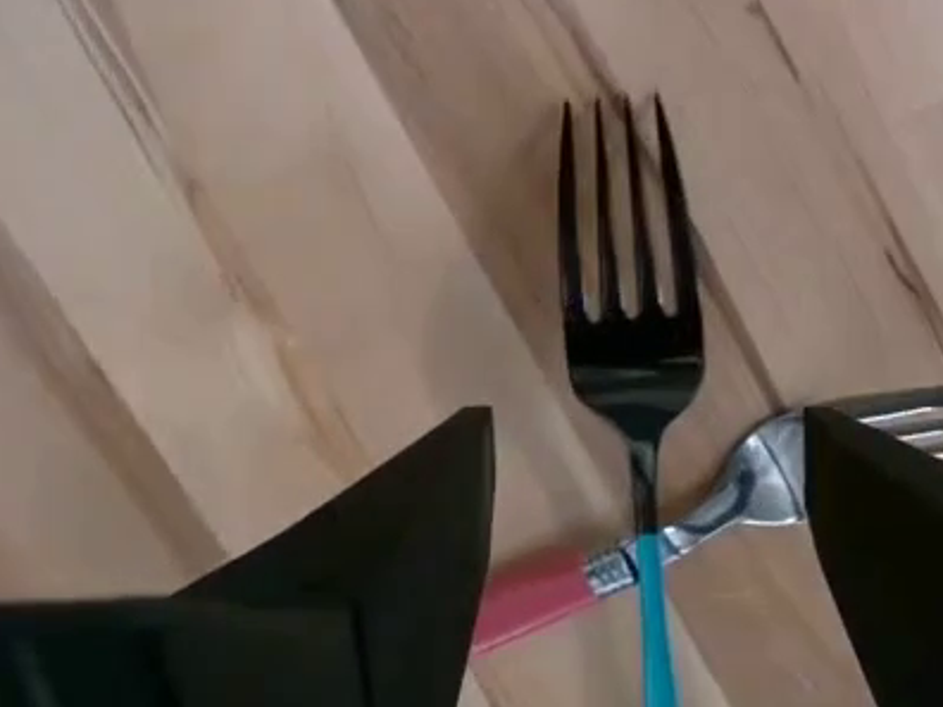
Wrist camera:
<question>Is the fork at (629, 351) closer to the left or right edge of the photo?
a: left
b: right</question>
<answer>b</answer>
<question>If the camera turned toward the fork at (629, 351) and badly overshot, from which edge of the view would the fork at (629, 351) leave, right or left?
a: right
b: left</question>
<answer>b</answer>
